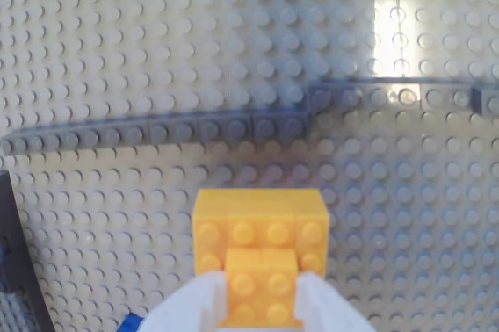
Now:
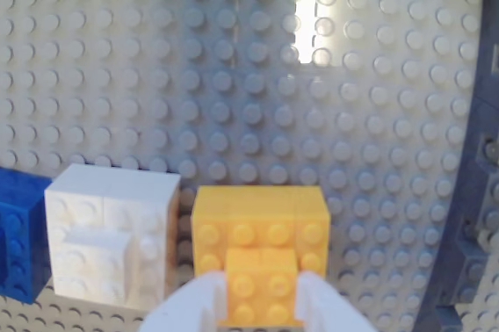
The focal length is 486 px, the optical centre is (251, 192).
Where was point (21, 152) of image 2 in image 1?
hidden
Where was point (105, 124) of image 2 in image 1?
hidden
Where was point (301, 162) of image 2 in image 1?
[391, 313]
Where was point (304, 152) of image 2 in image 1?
[393, 307]
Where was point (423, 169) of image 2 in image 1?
[479, 306]
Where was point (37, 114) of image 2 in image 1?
[182, 285]
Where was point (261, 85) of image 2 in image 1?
[360, 266]
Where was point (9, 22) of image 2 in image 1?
[144, 215]
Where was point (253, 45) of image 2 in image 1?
[352, 238]
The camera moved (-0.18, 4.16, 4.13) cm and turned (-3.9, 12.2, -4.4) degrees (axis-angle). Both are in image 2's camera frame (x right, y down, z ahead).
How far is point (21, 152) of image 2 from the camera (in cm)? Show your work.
Match in image 1: hidden, so can't triangulate
Depth by eye ≈ 12.9 cm
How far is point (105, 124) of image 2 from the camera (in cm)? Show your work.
Match in image 1: hidden, so can't triangulate
Depth by eye ≈ 12.5 cm
